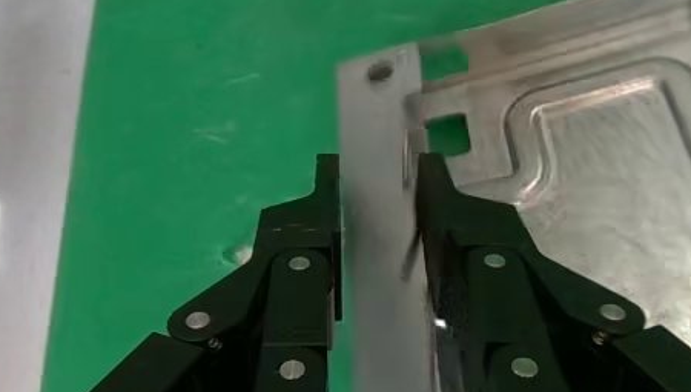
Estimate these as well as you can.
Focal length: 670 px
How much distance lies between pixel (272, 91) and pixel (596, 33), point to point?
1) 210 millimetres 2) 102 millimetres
2
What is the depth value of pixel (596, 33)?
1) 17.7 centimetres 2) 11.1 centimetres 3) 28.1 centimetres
1
